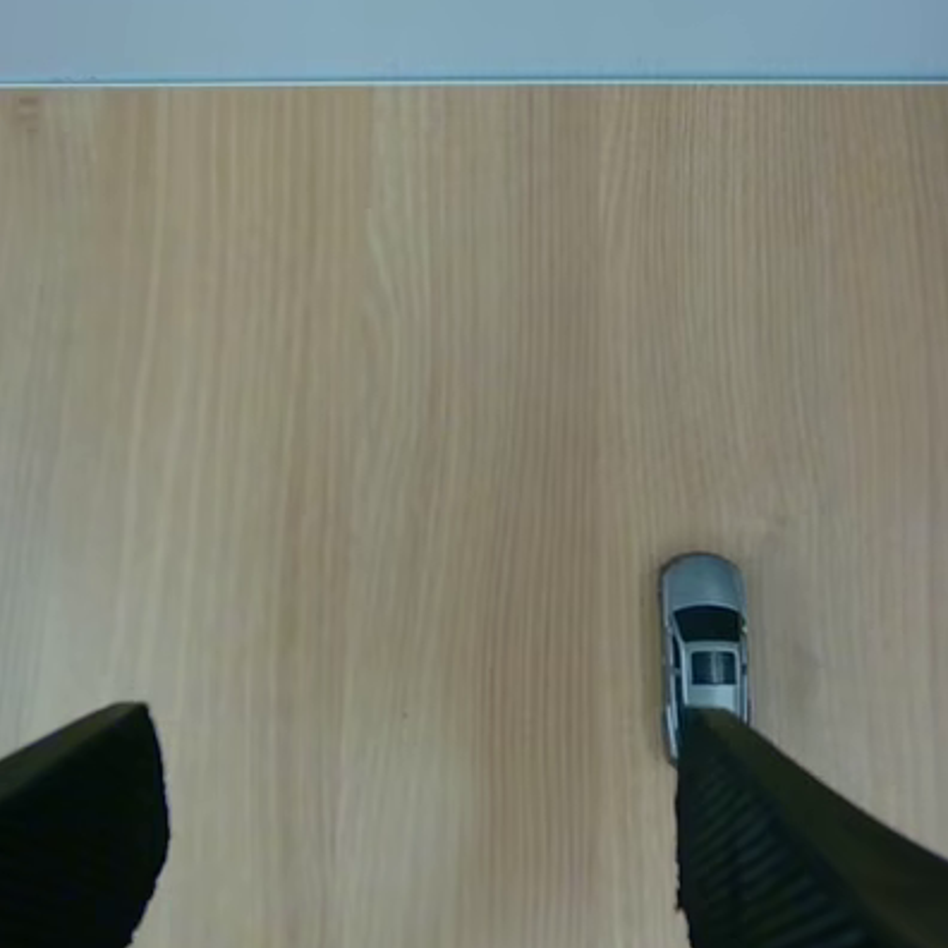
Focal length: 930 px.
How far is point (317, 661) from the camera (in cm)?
30.5
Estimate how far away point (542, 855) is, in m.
0.29
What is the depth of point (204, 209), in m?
0.33
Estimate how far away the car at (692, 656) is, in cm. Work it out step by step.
Actual size ≈ 2.4 cm
Opposite edges: (664, 658), (745, 655)
Apparent size = √((745 - 664)² + (658 - 655)²) = 81 px
Distance from the camera = focal length × actual size / apparent size = 930 × 2.4 / 81 = 27.6 cm
